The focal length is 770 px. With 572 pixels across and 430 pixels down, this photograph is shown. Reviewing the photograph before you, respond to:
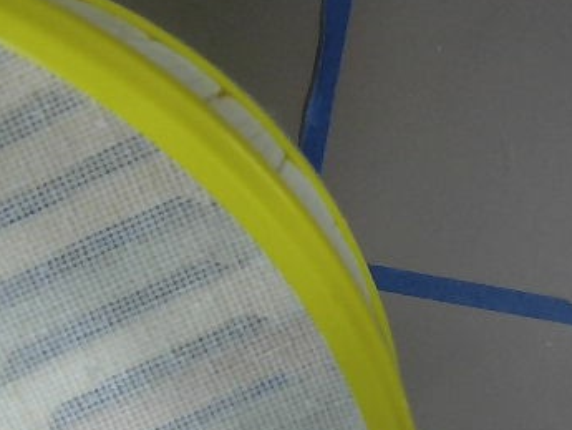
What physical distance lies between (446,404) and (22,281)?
7.71 inches

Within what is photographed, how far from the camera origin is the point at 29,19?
0.380ft

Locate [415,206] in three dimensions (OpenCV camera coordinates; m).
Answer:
(0.048, -0.003, 0.283)

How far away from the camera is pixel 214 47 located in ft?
0.899

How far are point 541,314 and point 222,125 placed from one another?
0.208m

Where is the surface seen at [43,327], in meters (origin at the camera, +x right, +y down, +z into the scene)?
(-0.049, 0.023, 0.161)

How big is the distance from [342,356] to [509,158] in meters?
0.171

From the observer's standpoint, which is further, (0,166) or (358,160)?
(358,160)

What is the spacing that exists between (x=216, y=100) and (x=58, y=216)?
46mm

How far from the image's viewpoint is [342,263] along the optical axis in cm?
12.7

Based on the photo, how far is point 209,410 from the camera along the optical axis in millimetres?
162

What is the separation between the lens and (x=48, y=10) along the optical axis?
0.117 meters

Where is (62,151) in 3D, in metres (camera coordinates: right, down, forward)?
(-0.043, -0.012, 0.150)

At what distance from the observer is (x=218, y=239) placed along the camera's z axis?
152 mm

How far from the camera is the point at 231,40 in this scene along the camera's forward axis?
0.273 metres

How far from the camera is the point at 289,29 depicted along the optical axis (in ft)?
0.886

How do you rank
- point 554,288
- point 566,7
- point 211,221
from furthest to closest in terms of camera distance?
point 554,288 → point 566,7 → point 211,221

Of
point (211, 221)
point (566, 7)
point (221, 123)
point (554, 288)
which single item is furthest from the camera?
point (554, 288)

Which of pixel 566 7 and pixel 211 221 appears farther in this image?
pixel 566 7

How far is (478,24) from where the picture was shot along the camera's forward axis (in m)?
0.264

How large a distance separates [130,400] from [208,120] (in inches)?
2.87

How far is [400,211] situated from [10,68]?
0.551ft

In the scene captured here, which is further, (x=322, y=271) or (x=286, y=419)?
(x=286, y=419)
